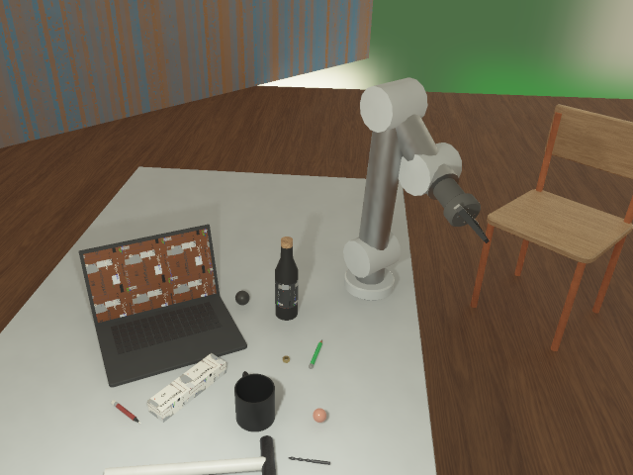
<question>Tell me: the mug at column 254, row 392 or the bottle at column 286, row 282, which is nearer the camera?</question>
<answer>mug</answer>
<question>In terms of distance to the camera, which is greater: the box at column 186, row 387 or the laptop at column 157, row 304?</question>
<answer>laptop</answer>
<question>Pixel column 223, row 179 is how far from the camera in metres? Just the number.</question>
<answer>2.23</answer>
<question>Are the camera and pixel column 226, row 327 separated by more than 0.68 m? Yes or no?</question>
<answer>yes</answer>
<question>The mug at column 254, row 392 to the box at column 186, row 387, how far in metres? Just the number.</question>
<answer>0.15</answer>
